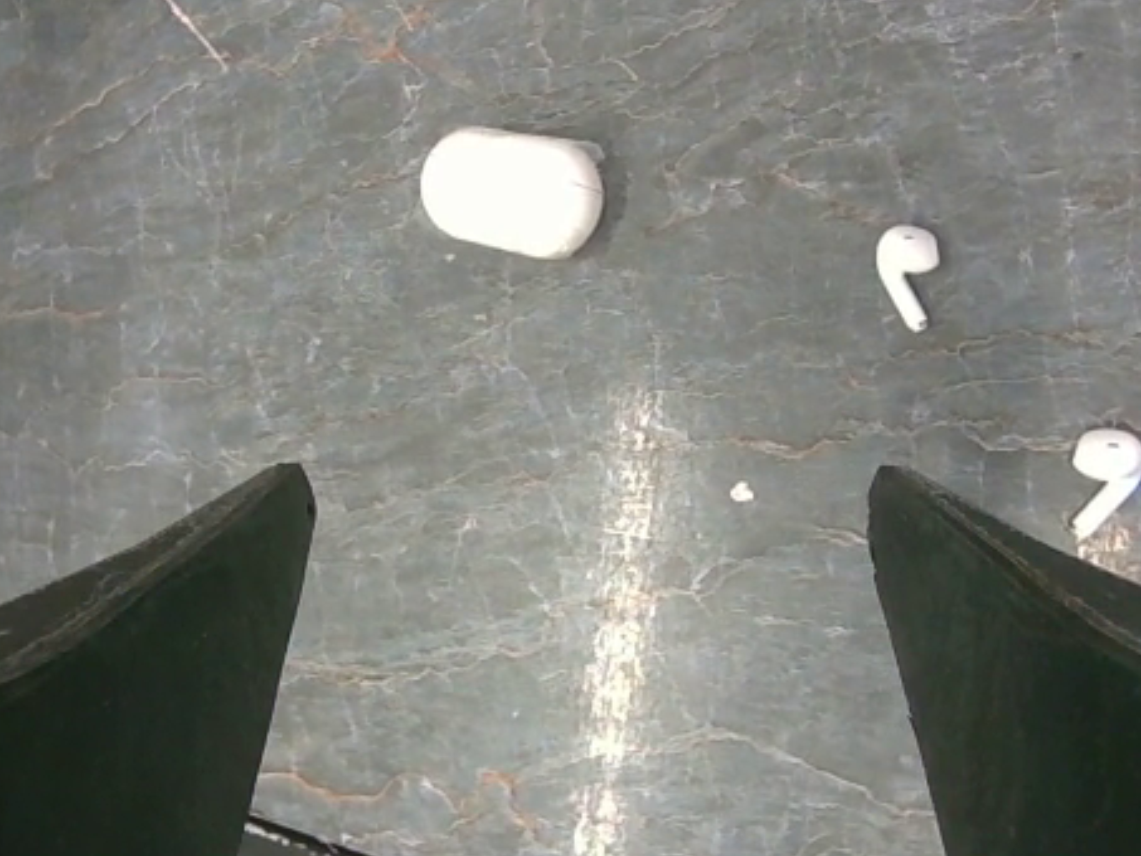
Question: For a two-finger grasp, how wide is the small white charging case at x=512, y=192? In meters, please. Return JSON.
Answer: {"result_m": 0.039}

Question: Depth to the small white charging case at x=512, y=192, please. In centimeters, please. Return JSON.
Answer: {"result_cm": 33.0}

